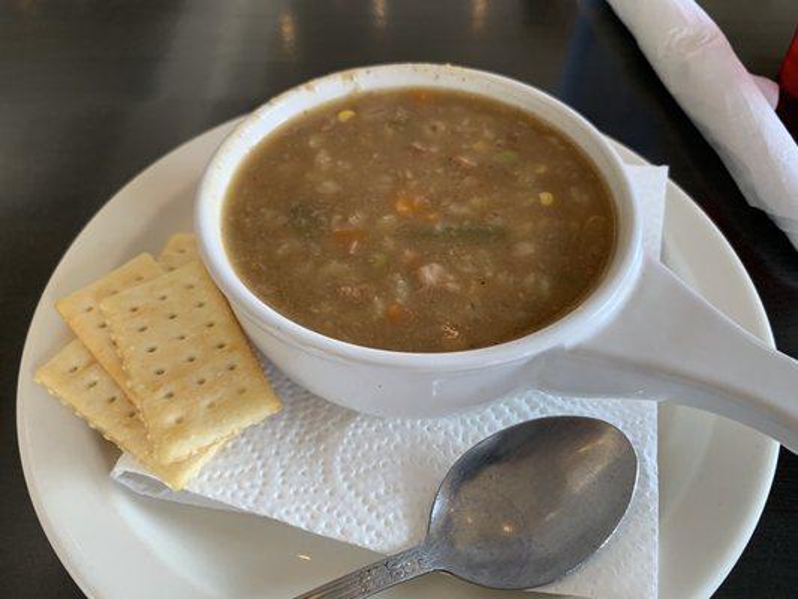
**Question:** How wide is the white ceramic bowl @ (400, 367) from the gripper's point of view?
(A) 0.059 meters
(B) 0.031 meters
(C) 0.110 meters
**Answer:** (C) 0.110 meters

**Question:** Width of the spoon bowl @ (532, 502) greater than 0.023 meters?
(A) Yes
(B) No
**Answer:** (A) Yes

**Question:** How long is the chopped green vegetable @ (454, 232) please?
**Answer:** 0.029 meters

